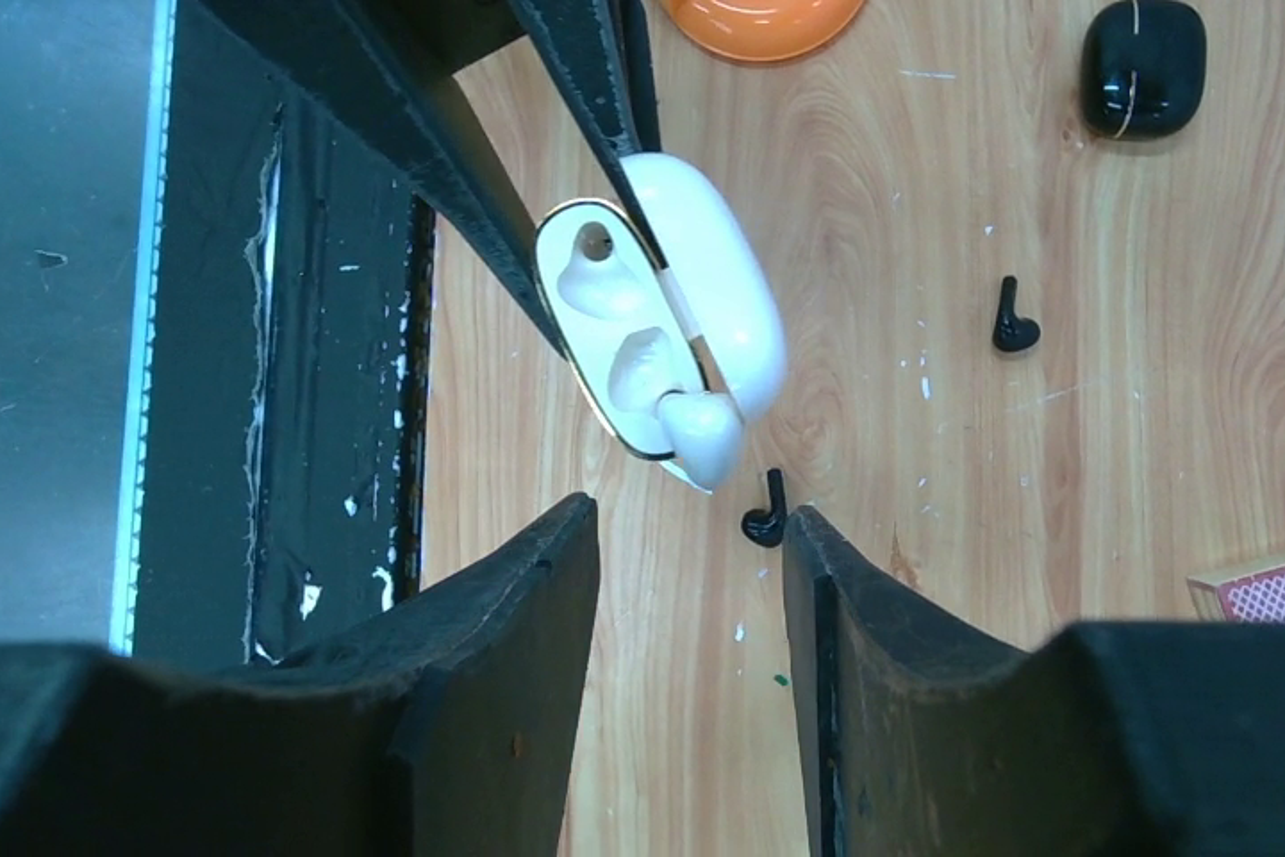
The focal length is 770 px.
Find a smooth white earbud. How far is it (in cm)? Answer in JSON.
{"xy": [696, 415], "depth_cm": 13.4}
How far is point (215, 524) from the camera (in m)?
0.33
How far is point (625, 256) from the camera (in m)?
0.15
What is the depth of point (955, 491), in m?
0.31
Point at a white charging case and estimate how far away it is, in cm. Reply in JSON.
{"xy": [677, 352], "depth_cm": 14.7}
